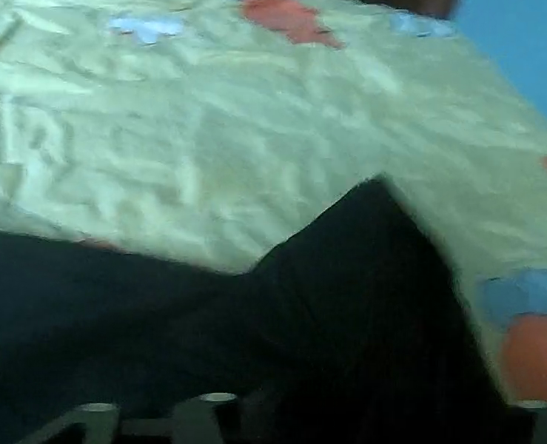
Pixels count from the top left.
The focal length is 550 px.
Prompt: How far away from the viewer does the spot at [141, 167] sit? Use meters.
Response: approx. 0.300 meters

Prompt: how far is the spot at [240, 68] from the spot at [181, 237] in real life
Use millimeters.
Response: approx. 199 millimeters

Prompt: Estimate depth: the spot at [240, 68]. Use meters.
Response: approx. 0.419 meters

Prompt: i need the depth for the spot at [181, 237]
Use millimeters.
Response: approx. 266 millimeters

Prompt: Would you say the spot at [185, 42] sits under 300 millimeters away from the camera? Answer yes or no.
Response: no

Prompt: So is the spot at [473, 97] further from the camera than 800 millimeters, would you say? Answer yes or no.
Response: no

